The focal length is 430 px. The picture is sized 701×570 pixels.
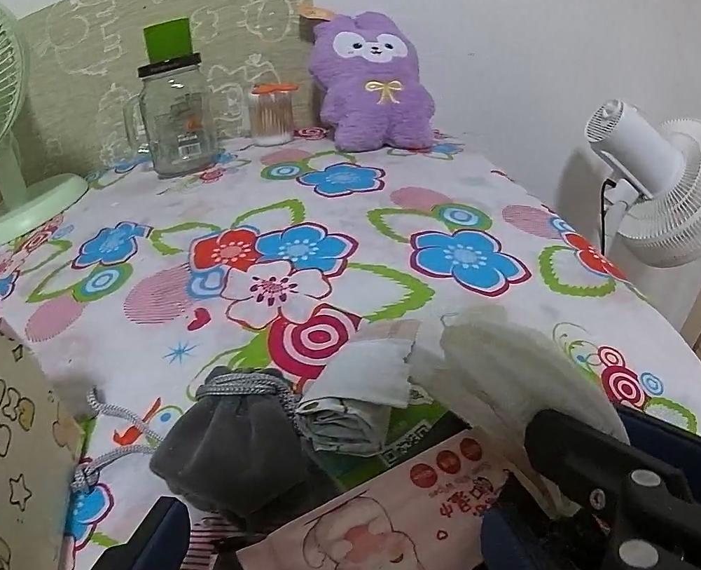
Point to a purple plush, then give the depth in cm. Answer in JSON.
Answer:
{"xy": [374, 83], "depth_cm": 47.0}

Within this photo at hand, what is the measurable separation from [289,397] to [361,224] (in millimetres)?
202

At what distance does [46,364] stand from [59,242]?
0.672ft

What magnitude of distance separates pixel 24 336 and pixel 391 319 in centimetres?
24.9

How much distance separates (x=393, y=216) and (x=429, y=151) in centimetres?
19.9

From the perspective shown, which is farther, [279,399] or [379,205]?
[379,205]

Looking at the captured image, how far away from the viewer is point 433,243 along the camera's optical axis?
30.4 centimetres

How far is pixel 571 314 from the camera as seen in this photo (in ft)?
0.78

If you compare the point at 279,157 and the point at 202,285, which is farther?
the point at 279,157

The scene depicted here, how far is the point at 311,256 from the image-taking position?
29.0cm

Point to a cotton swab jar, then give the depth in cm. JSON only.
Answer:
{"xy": [272, 115], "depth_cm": 51.0}

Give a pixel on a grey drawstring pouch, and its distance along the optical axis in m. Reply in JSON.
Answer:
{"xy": [230, 451], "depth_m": 0.129}

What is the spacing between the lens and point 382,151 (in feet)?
1.62

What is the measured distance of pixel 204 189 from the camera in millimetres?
416

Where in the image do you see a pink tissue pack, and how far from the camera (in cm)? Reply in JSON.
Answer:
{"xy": [384, 550], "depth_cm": 10.0}

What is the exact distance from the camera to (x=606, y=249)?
0.64m

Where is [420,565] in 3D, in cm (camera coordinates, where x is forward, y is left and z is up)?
(9.6, -2.0, -7.3)

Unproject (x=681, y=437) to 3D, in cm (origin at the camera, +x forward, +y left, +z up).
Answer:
(8.6, -9.1, -3.4)

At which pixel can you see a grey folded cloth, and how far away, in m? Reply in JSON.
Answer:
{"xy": [349, 416], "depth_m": 0.125}

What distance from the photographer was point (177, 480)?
0.12 metres

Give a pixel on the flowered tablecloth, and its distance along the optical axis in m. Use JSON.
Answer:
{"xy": [328, 234], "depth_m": 0.316}

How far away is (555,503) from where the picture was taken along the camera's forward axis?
10.8cm
